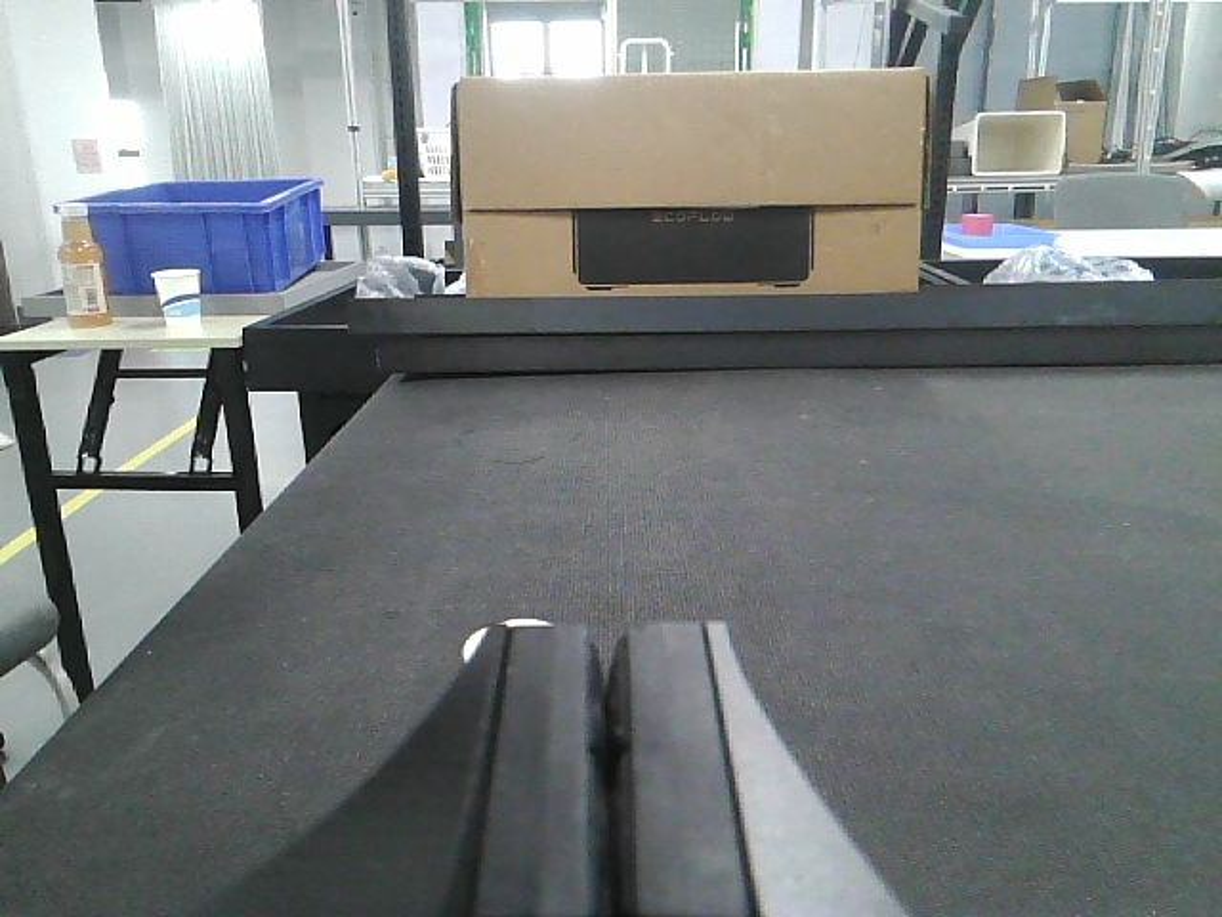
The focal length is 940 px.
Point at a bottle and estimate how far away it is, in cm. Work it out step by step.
Pixel: (83, 268)
Endpoints: (72, 202), (90, 327)
Size in the image = √((90 − 72)² + (327 − 202)²) = 126 px
True size ≈ 19.6 cm
Distance = focal length × true size / size in the image = 940 × 19.6 / 126 = 146.2 cm
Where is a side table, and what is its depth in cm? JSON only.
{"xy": [115, 331], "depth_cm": 134.0}
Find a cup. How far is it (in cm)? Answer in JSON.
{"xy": [178, 295], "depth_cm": 134.1}
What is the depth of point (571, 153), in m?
0.90
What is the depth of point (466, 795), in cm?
7.9
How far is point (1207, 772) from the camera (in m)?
0.35
